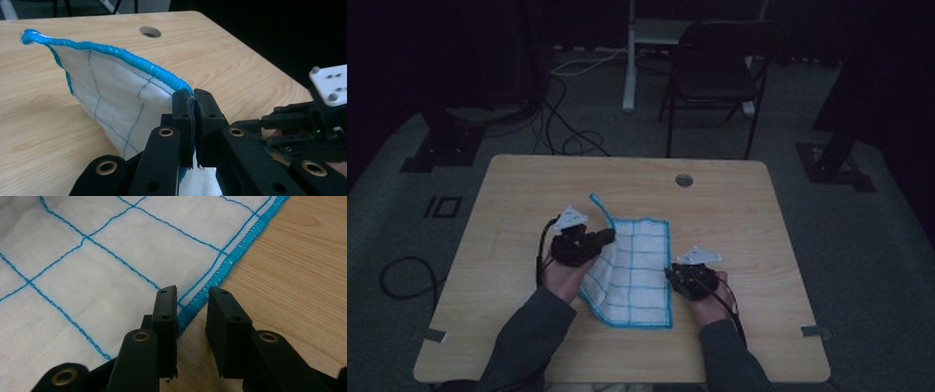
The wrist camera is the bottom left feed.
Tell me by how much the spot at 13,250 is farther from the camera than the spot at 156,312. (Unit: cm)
6.7 cm
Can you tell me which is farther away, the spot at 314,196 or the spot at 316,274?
the spot at 314,196
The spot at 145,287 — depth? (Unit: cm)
12.6 cm
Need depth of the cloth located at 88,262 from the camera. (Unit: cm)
13.7 cm
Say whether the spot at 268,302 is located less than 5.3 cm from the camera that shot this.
no
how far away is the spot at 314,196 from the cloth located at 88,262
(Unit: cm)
18.4 cm
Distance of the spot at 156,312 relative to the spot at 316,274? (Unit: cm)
11.1 cm
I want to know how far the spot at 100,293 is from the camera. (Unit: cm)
12.4 cm
